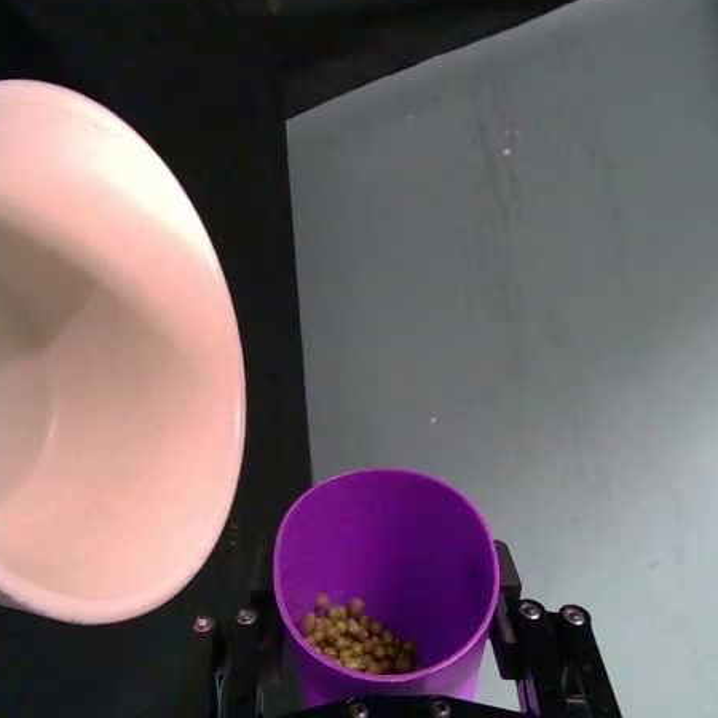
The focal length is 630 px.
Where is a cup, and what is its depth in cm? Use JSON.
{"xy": [37, 367], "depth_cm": 21.6}
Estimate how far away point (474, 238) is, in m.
0.77
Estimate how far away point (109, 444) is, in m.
0.21
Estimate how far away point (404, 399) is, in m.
0.76
